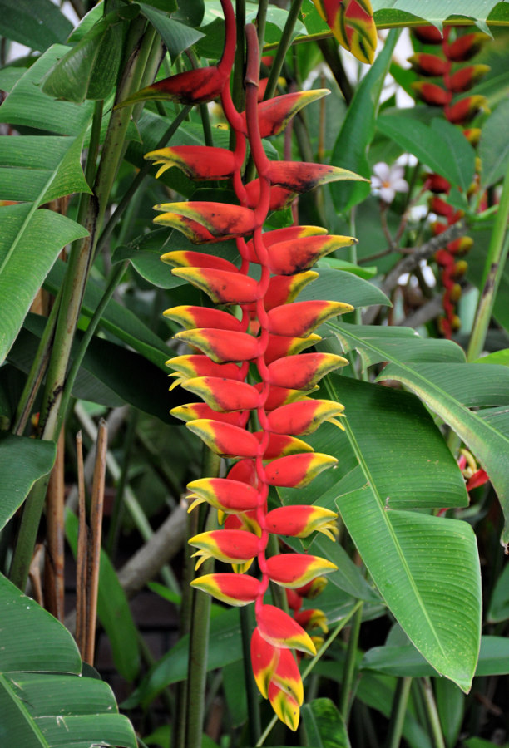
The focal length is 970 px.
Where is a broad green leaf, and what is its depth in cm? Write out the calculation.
Position in the image: (422, 578)
Edge pixels: (365, 468), (473, 674)
Size in pixels = √((473 - 365)² + (674 - 468)²) = 233 px
Real size ≈ 20.2 cm
Depth = focal length · real size / size in pixels = 970 · 20.2 / 233 = 84.1 cm
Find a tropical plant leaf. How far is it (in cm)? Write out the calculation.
Position in the image: (360, 130)
Edge pixels: (338, 211), (392, 31)
Size in pixels = √((392 - 338)² + (211 - 31)²) = 188 px
Real size ≈ 23.2 cm
Depth = focal length · real size / size in pixels = 970 · 23.2 / 188 = 119.7 cm
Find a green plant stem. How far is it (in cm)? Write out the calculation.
Position in the image: (76, 293)
Edge pixels: (14, 580), (139, 19)
Size in pixels = √((139 - 14)² + (580 - 19)²) = 575 px
Real size ≈ 56.5 cm
Depth = focal length · real size / size in pixels = 970 · 56.5 / 575 = 95.3 cm
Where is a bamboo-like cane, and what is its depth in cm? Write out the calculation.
Position in the image: (95, 543)
Edge pixels: (88, 663), (103, 419)
Size in pixels = √((103 - 88)² + (663 - 419)²) = 244 px
Real size ≈ 28.6 cm
Depth = focal length · real size / size in pixels = 970 · 28.6 / 244 = 113.7 cm
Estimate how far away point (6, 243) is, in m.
0.83
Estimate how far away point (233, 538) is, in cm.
75.0
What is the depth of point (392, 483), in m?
0.92
